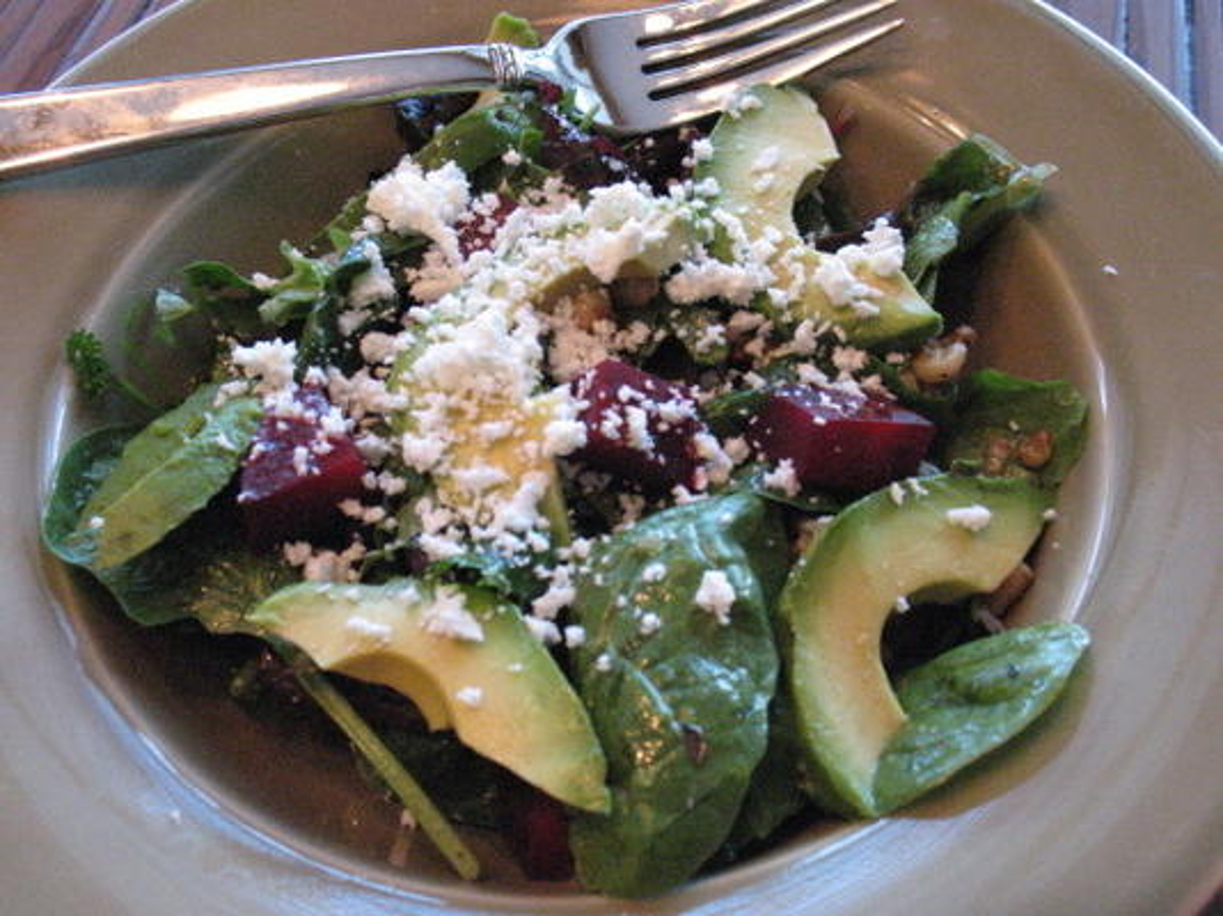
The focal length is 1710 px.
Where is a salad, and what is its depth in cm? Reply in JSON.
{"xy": [603, 484], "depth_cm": 30.7}
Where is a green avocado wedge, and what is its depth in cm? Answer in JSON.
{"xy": [454, 672], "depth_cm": 26.7}
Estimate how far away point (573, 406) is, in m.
0.297
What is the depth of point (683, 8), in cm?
36.6
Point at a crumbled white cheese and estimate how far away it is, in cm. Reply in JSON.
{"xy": [422, 202], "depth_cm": 33.1}
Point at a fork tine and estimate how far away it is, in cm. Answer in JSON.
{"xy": [772, 72], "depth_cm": 35.8}
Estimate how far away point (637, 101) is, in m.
0.364
